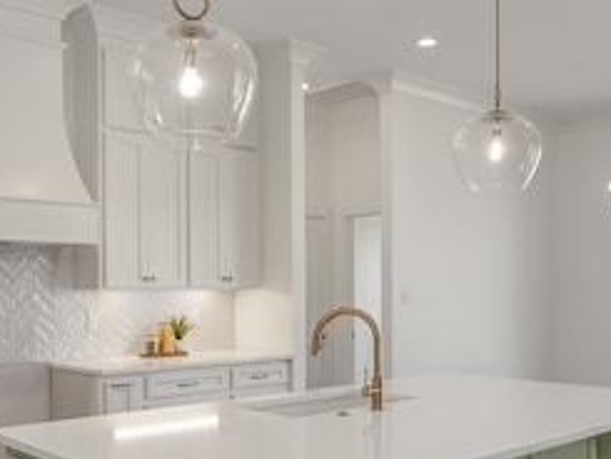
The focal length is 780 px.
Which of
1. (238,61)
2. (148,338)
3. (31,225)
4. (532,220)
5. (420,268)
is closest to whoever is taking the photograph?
(238,61)

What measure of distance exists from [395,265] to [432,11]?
6.71ft

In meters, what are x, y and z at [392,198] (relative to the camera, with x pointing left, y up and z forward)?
(-0.67, 0.22, 6.11)

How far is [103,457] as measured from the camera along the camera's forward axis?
194 cm

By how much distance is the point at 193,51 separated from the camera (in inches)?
94.1

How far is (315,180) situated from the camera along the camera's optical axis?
724 cm

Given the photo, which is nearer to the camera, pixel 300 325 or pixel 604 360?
pixel 300 325

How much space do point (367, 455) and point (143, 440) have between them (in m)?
0.65

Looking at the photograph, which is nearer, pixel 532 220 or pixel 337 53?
pixel 337 53

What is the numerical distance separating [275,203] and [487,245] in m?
2.45

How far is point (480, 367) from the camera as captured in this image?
681 cm

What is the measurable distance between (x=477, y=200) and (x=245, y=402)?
4534mm

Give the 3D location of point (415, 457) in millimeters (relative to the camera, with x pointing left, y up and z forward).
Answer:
(-284, -597, 1992)

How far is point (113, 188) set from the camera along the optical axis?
183 inches

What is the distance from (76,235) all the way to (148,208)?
66 centimetres

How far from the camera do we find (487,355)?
6.91 metres

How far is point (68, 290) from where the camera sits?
4.70 metres

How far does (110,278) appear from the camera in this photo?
4.59 m

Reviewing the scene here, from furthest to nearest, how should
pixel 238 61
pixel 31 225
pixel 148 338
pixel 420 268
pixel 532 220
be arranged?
pixel 532 220 > pixel 420 268 > pixel 148 338 > pixel 31 225 > pixel 238 61

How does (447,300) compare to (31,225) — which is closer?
(31,225)

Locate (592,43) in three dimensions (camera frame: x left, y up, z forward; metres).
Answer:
(-1.90, 1.21, 5.35)

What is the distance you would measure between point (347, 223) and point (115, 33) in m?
3.01

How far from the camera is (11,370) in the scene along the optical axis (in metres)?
4.43
